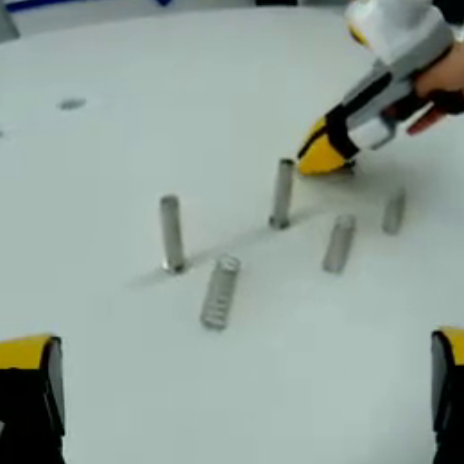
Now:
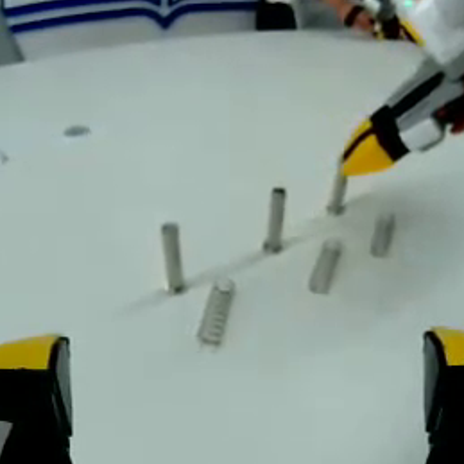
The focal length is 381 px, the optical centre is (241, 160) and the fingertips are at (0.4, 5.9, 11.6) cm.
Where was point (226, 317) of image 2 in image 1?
[230, 298]
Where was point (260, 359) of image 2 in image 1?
[265, 343]
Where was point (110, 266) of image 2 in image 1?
[106, 243]
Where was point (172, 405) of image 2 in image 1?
[174, 395]
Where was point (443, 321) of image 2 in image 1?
[455, 312]
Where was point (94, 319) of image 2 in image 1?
[91, 302]
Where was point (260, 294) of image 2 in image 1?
[266, 274]
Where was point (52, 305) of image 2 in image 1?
[49, 288]
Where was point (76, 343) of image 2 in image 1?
[68, 341]
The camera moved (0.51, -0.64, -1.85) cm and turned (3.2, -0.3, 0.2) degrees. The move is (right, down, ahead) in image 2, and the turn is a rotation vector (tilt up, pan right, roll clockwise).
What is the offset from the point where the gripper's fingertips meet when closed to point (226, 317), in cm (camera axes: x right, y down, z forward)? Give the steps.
Same point in image 1: (230, 298)
Lens distortion: too large to triangulate
Depth: about 25.0 cm
Right of the camera: about -1.1 cm
Down from the camera: about 10.9 cm
From the fingertips = (right, down, depth) - fingertips = (-1.1, 10.9, 25.0) - (0.4, 5.9, 11.6) = (-1.5, 5.0, 13.4) cm
Between the fingers? no
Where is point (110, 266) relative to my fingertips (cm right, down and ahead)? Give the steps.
Same point in image 1: (106, 243)
Lens distortion: too large to triangulate
Depth: about 28.8 cm
Right of the camera: about -10.6 cm
Down from the camera: about 8.6 cm
From the fingertips = (right, down, depth) - fingertips = (-10.6, 8.6, 28.8) - (0.4, 5.9, 11.6) = (-11.0, 2.7, 17.2) cm
Between the fingers? no
